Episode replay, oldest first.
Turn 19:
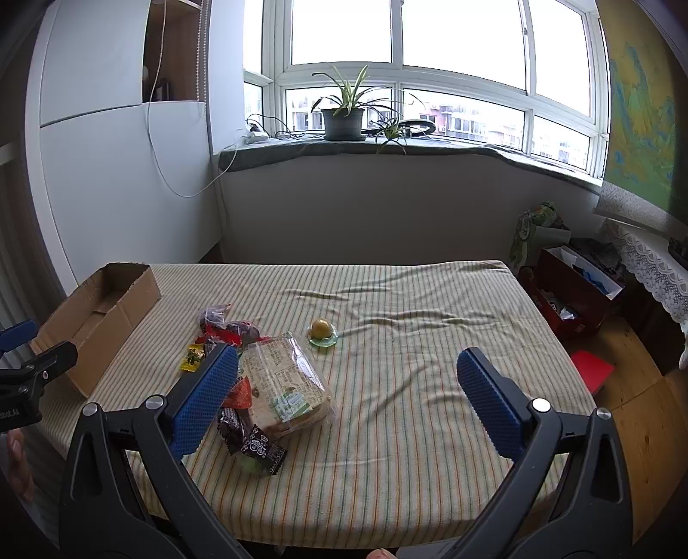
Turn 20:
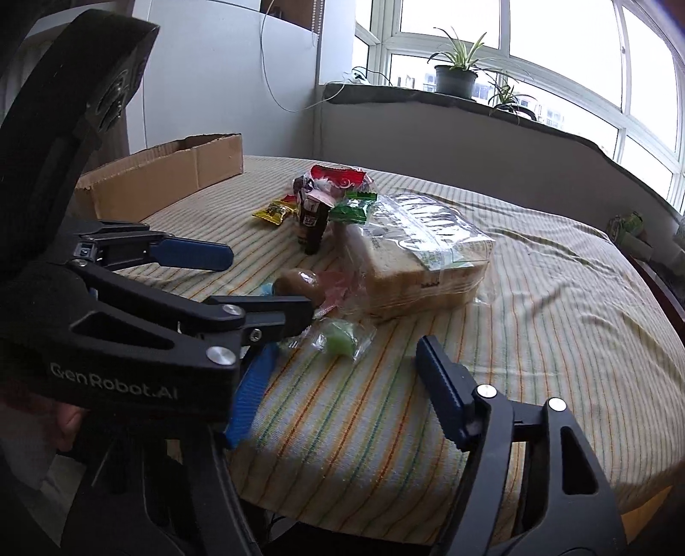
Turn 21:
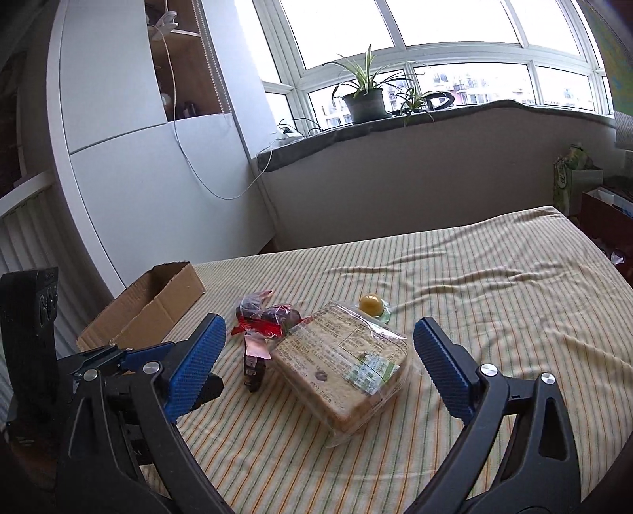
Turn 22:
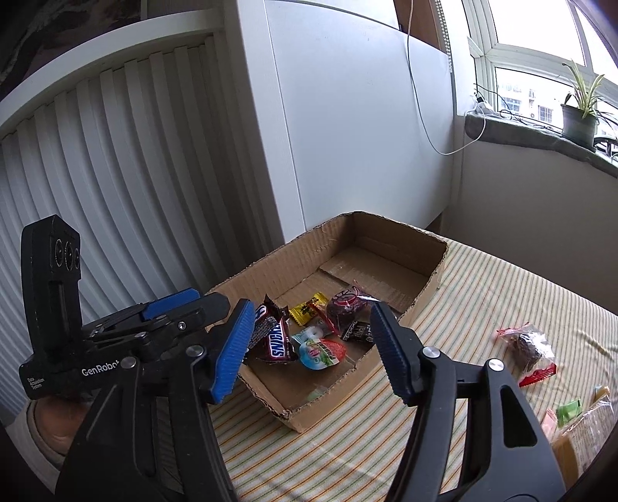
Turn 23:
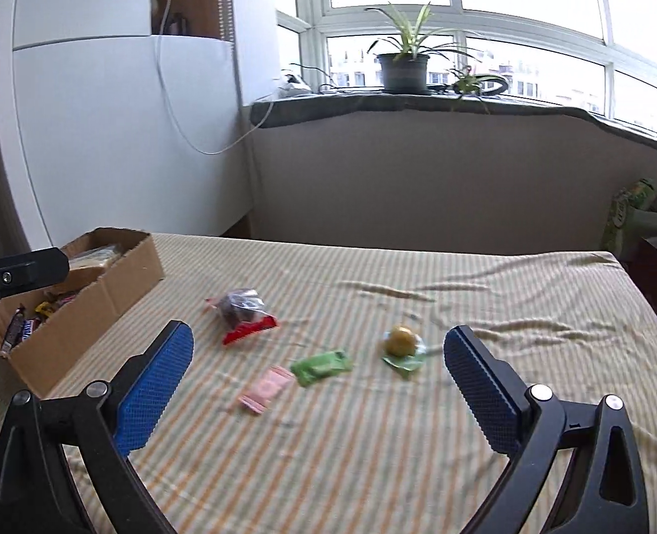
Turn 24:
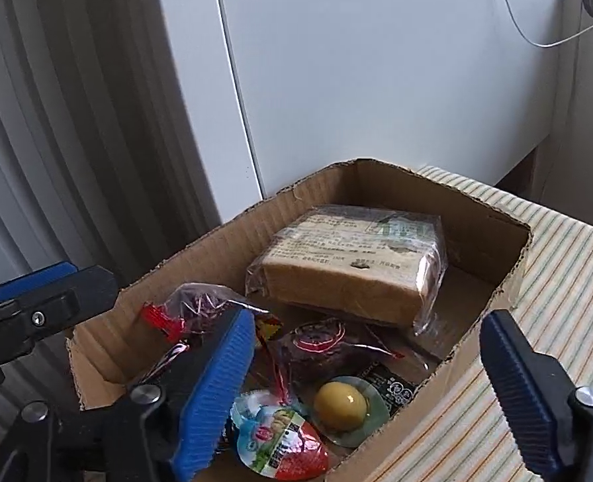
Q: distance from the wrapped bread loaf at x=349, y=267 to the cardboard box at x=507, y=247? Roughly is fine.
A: 0.10 m
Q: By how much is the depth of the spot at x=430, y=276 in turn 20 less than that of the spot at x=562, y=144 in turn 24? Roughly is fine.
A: 0.50 m
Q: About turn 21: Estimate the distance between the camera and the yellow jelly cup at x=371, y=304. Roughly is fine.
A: 0.24 m
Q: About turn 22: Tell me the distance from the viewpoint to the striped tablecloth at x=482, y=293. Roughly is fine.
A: 0.24 m
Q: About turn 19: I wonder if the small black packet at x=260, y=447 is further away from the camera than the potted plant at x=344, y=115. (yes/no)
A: No
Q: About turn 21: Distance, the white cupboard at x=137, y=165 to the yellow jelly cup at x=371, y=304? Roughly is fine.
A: 0.56 m
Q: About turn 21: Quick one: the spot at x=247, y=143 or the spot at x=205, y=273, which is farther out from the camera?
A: The spot at x=247, y=143
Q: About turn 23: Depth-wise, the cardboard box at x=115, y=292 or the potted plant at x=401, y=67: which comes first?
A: The cardboard box
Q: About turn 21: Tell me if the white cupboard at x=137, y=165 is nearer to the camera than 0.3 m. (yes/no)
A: No
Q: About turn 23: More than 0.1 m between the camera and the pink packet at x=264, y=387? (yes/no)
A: Yes
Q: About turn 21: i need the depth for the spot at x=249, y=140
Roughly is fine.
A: 0.82 m
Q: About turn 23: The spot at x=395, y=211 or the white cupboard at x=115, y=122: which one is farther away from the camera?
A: The spot at x=395, y=211
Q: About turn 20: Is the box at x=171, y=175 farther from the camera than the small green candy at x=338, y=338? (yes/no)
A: Yes
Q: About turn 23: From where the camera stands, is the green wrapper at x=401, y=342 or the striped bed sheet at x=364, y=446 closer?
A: The striped bed sheet
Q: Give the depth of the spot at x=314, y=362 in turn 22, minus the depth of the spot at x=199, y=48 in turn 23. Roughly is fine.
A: -0.34 m
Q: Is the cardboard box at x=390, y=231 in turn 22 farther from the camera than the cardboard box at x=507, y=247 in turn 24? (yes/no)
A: Yes
